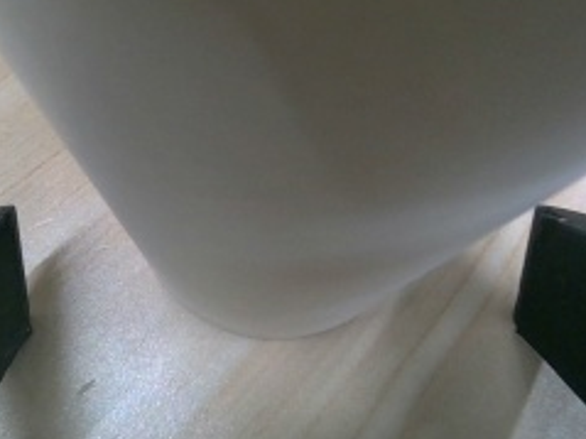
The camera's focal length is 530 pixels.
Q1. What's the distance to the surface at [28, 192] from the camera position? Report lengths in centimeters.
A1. 11 cm

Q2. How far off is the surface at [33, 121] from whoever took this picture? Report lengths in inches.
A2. 5 in

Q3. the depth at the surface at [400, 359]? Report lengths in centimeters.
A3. 10 cm

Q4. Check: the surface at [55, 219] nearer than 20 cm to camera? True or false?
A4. true

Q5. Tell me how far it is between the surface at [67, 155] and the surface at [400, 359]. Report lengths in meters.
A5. 0.08 m

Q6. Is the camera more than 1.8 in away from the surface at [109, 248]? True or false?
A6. true

